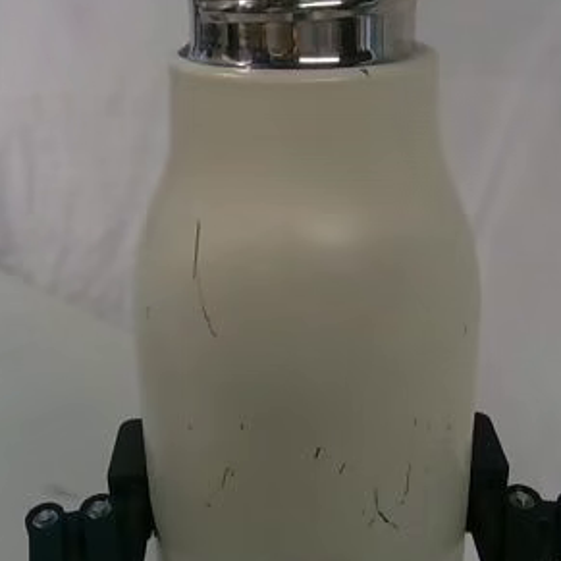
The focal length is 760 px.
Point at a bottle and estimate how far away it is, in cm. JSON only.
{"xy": [311, 284], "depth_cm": 11.8}
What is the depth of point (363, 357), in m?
0.122
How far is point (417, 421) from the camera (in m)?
0.131
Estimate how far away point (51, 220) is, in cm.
66.8
